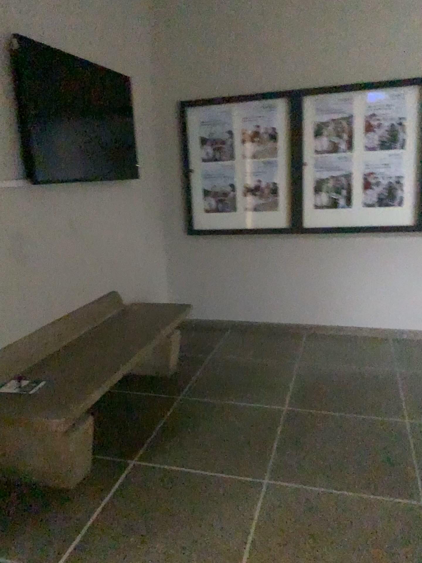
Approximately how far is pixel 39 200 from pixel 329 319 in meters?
2.58

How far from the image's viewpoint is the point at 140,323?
10.2ft

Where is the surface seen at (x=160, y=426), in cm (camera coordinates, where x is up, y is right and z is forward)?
(-86, -28, 267)

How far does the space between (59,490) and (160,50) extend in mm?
3375

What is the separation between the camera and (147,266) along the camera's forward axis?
156 inches

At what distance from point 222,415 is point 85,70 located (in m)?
2.24

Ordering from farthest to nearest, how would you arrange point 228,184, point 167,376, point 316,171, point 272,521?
point 228,184 > point 316,171 > point 167,376 > point 272,521

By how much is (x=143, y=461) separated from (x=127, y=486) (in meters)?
0.19

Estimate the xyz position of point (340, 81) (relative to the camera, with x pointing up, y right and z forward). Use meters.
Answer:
(1.49, 1.00, 3.59)

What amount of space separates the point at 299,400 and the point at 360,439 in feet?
1.70

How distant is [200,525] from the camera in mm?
1923

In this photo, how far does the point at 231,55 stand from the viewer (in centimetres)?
379

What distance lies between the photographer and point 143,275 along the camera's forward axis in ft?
12.8

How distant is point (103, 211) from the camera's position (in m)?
3.26

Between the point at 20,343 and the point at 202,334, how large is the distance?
1944mm

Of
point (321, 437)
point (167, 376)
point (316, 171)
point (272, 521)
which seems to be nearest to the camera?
point (272, 521)

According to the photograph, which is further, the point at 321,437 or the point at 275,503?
the point at 321,437

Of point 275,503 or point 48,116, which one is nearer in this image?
point 275,503

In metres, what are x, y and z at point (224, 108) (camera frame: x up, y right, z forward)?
(1.40, 0.12, 3.90)

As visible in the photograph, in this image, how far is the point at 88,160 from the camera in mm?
2904

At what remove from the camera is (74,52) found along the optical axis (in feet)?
9.39

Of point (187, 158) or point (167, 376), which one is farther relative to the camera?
point (187, 158)

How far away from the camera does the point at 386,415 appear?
8.80ft
